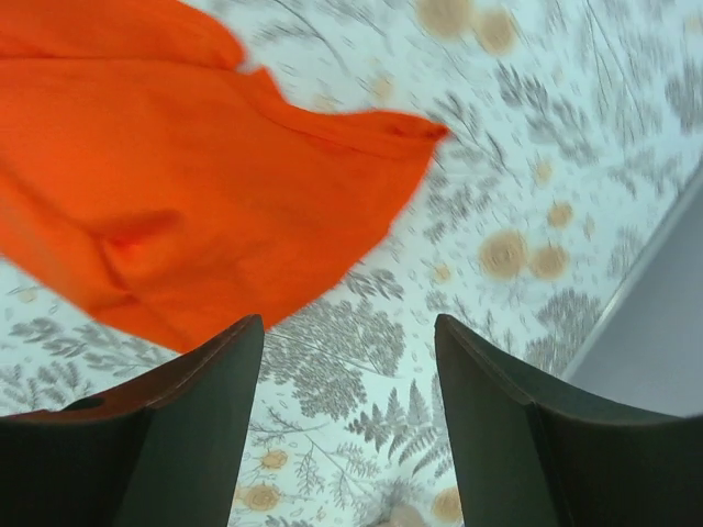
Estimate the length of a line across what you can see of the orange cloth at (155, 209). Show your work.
Actual size ≈ 20.4 cm
Opposite edges: (102, 322), (235, 41)
Apparent size = √((235 − 102)² + (322 − 41)²) = 311 px
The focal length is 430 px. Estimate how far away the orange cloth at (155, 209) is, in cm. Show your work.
Distance = focal length × actual size ÷ apparent size = 430 × 20.4 ÷ 311 = 28.2 cm
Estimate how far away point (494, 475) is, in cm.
8.8
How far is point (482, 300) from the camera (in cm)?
34.8
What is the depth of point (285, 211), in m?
0.30
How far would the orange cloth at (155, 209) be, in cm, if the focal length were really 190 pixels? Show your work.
Distance = focal length × actual size ÷ apparent size = 190 × 20.4 ÷ 311 = 12.5 cm
